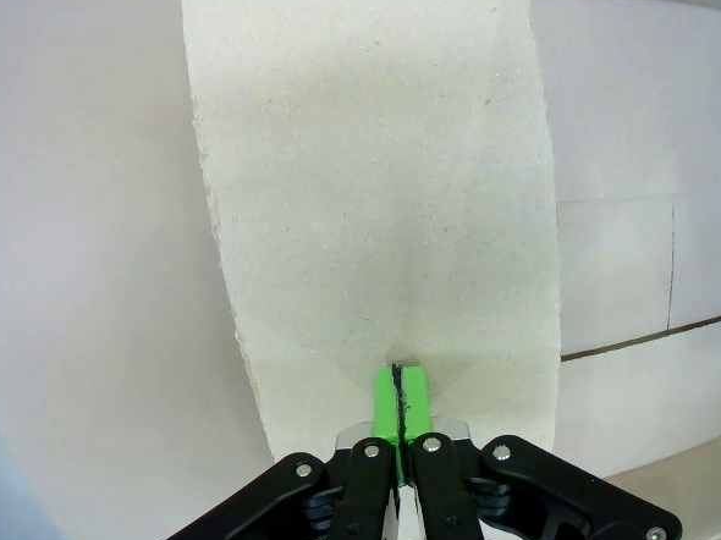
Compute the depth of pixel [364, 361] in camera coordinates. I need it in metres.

0.15 m.

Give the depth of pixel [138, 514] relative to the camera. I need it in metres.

0.33 m.

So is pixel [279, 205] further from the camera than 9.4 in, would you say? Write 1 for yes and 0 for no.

0

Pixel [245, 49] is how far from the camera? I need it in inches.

5 in.

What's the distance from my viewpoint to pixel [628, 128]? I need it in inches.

9 in.

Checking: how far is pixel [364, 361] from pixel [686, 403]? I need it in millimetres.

286 mm.

